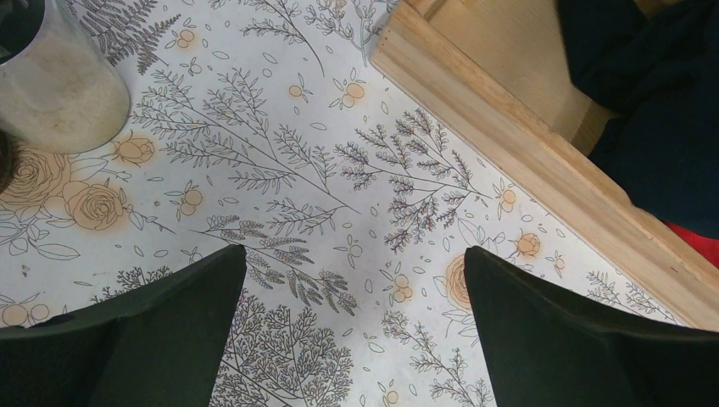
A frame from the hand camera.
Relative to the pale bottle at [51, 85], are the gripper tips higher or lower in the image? lower
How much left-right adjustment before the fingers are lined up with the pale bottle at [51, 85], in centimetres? left 13.2 cm
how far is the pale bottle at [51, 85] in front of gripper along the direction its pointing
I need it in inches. 2.4 in
